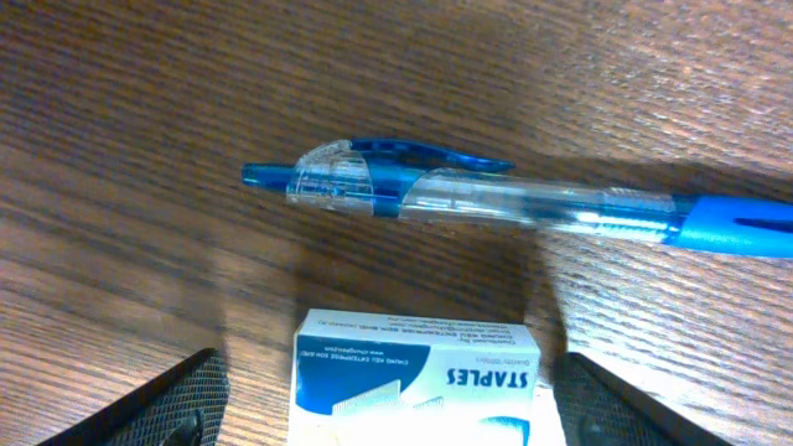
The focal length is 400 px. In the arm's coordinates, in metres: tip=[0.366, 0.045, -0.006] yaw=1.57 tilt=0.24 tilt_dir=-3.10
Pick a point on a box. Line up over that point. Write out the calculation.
Box: pixel (411, 382)
Spot straight below the gripper: (392, 369)
Error right in the image: about 0.004 m
Error up in the image: about 0.004 m
Image right, in the arm's axes = (cos(yaw), sin(yaw)) = (cos(1.57), sin(1.57)) = (0.001, 1.000)
Image up, in the arm's axes = (-sin(yaw), cos(yaw)) = (-1.000, 0.001)
Move = error right * image right + error up * image up = 0.004 * (0.001, 1.000) + 0.004 * (-1.000, 0.001) = (-0.004, 0.004) m
New position = tip + move = (0.366, 0.045) + (-0.004, 0.004) = (0.362, 0.049) m
Length of the move = sqrt((-0.004)^2 + 0.004^2) = 0.006 m
Lined up to begin with (within 0.02 m)? 0.006 < 0.02, so yes
